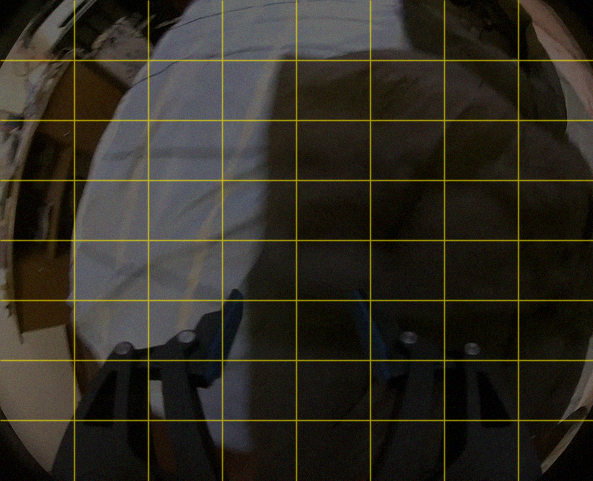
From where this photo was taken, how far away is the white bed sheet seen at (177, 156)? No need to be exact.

About 23 cm

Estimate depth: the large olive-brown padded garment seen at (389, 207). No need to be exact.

About 16 cm

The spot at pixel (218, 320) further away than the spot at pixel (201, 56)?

No

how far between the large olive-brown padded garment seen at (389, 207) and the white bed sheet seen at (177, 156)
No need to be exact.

About 24 cm

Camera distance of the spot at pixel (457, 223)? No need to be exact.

About 14 cm

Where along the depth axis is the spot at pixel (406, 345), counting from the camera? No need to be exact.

About 7 cm

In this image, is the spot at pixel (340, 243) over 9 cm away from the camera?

Yes

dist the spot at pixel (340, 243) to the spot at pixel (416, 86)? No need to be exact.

About 17 cm

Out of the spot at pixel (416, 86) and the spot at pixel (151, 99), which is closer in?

The spot at pixel (416, 86)

